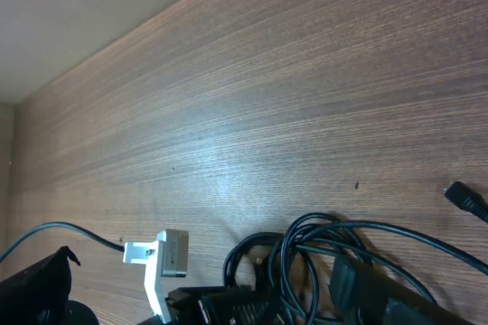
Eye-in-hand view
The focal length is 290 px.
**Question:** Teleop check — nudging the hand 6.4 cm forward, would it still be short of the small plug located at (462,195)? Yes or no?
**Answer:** Yes

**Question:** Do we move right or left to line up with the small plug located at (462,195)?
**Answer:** Right

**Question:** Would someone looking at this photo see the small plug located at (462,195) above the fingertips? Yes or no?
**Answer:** Yes

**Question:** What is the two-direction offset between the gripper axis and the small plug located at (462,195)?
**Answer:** Right 19.6 cm and down 4.4 cm

